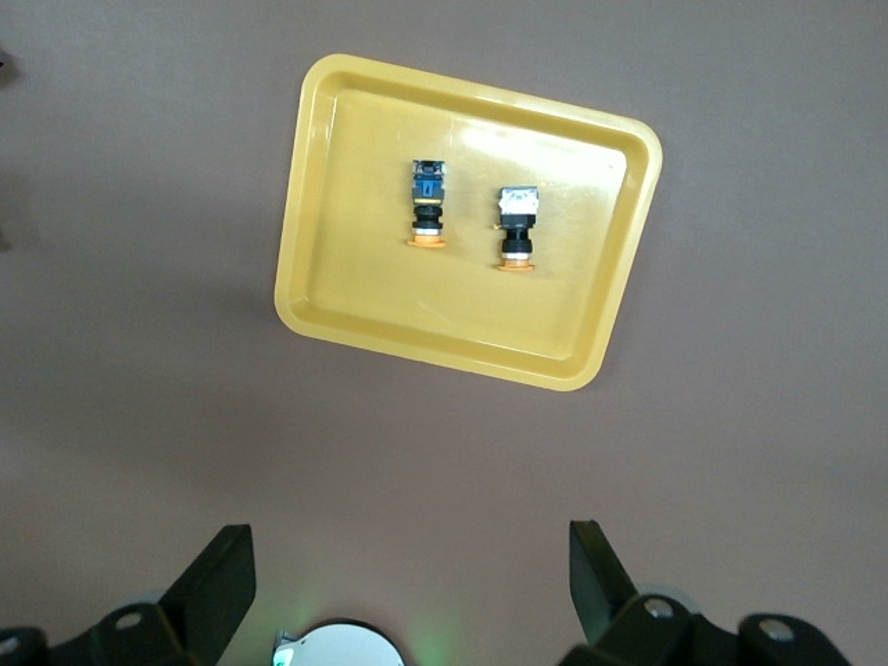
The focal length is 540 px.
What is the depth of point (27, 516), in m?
0.649
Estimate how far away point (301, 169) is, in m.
0.497
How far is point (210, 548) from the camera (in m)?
0.132
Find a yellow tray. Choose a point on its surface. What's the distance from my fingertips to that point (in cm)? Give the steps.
Where the fingertips would meet: pixel (412, 530), depth ≈ 16.4 cm
Yellow tray: pixel (355, 287), depth ≈ 55.2 cm
Ahead = object depth - fingertip depth = 55.2 - 16.4 = 38.8 cm
Right of the fingertips ≈ -8.3 cm
Down from the fingertips ≈ -10.8 cm
Straight-line distance = √(ahead² + right² + down²) = √(38.8² + (-8.3)² + (-10.8)²) = 41.1 cm
